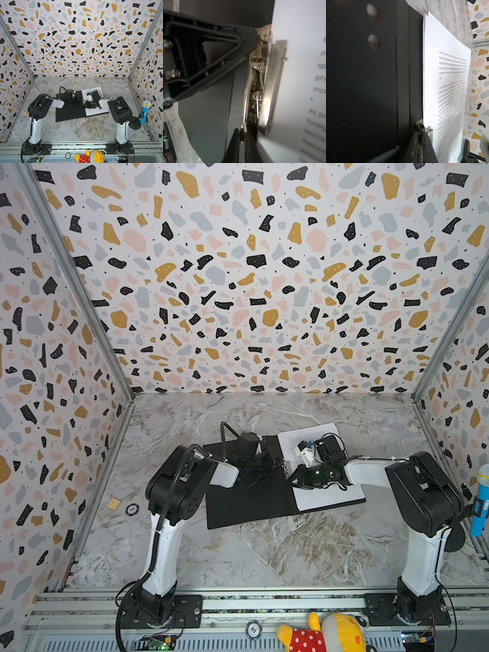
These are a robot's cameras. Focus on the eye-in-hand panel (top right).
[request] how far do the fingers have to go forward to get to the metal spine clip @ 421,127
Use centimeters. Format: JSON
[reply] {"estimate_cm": 1.0}
